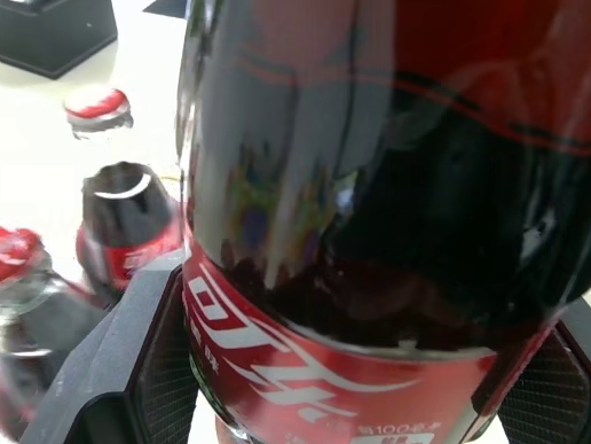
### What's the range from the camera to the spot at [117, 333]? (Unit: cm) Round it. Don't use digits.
Six centimetres.

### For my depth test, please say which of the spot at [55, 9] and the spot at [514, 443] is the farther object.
The spot at [55, 9].

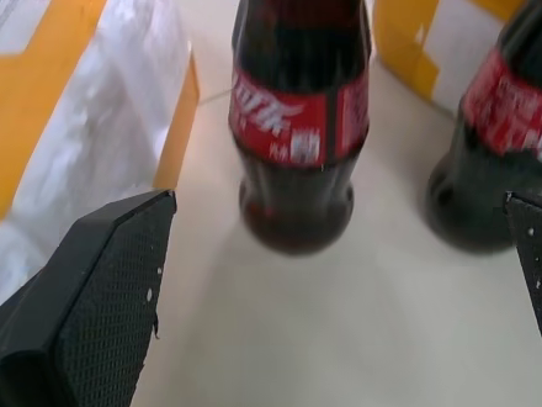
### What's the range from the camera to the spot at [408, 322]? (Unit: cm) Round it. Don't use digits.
Twenty-two centimetres.

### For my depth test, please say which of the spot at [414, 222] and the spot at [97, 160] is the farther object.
The spot at [414, 222].

